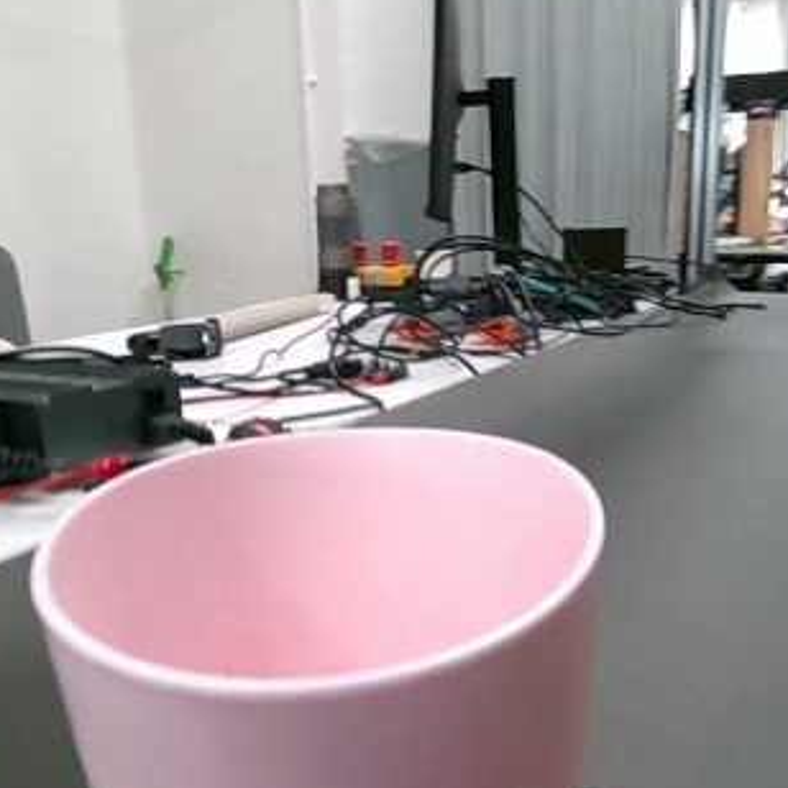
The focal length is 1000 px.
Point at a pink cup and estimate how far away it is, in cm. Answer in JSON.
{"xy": [321, 638], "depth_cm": 15.8}
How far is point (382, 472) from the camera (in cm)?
15.2
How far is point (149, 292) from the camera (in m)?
2.896
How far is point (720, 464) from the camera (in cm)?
59.2
